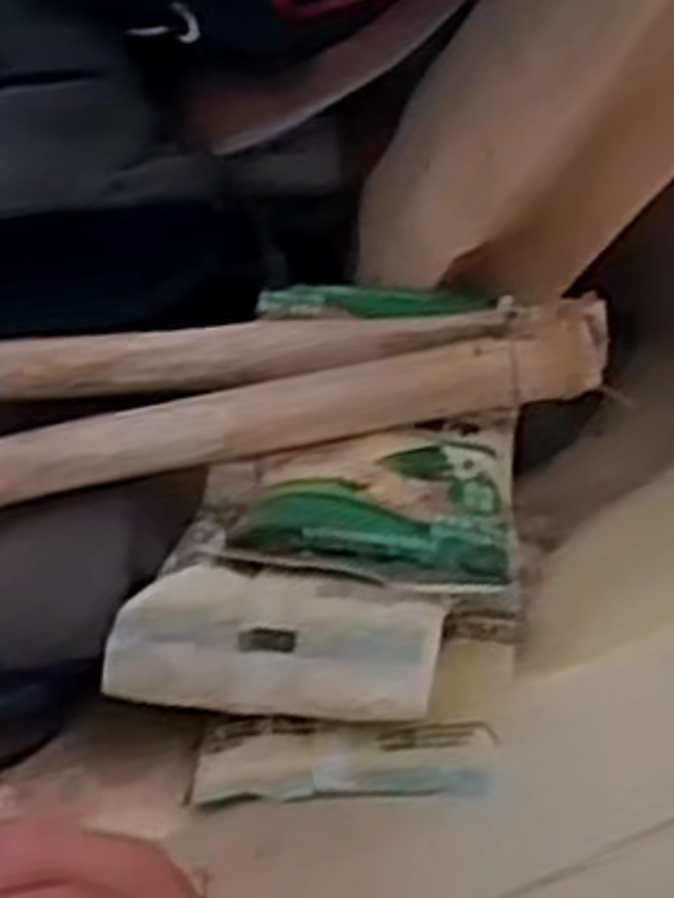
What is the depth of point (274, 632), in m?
0.32
